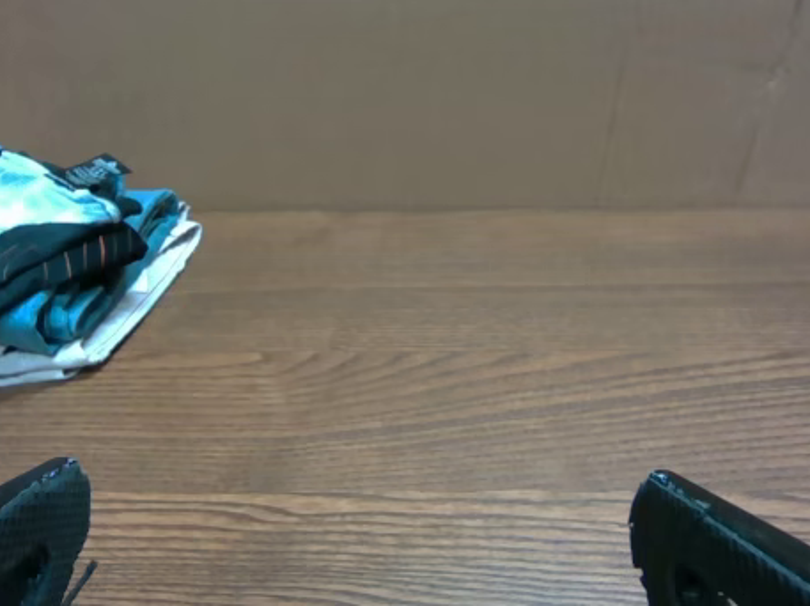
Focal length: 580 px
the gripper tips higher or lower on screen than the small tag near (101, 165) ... lower
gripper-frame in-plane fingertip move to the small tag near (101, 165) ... 21.2 cm left; 4.2 cm down
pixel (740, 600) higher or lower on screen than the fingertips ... lower
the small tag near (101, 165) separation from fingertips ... 44.3 cm
